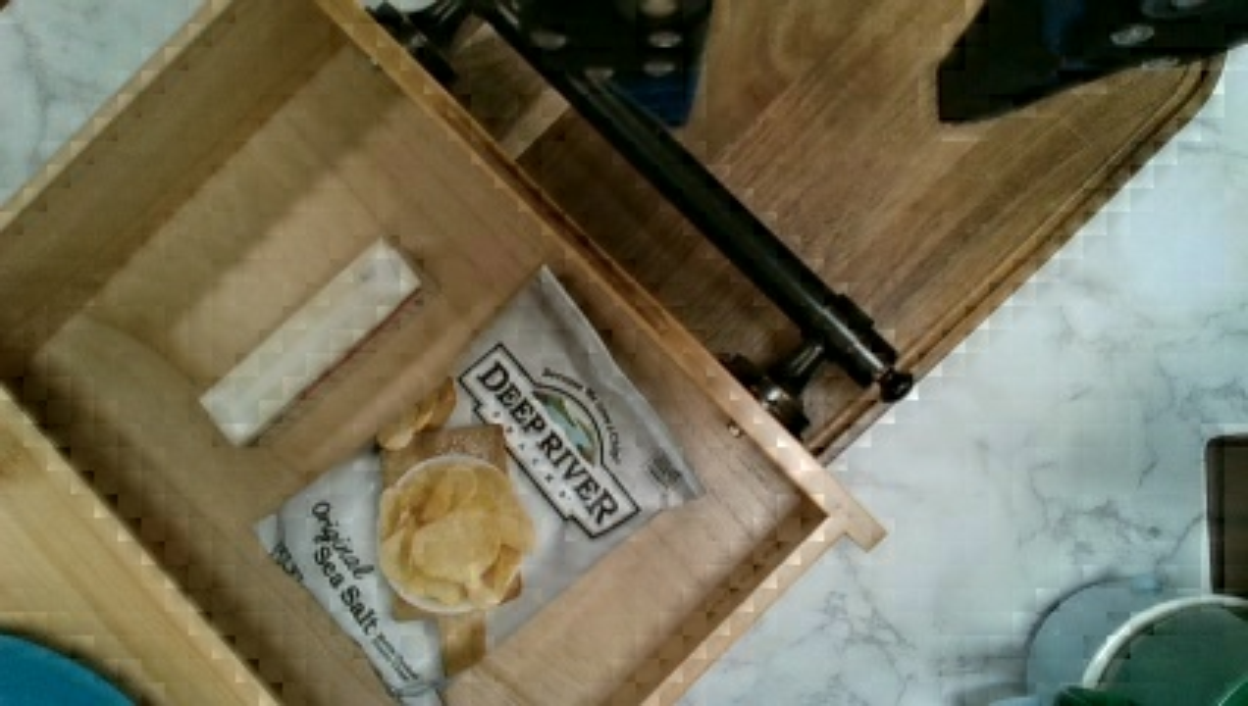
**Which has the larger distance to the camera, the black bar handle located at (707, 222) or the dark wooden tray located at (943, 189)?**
The dark wooden tray.

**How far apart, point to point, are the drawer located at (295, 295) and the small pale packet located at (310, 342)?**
4.9 centimetres.

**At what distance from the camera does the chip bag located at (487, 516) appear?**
40.8 centimetres.

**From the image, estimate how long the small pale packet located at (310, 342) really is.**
12.0 centimetres.

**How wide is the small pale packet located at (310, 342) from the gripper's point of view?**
3.0 centimetres.

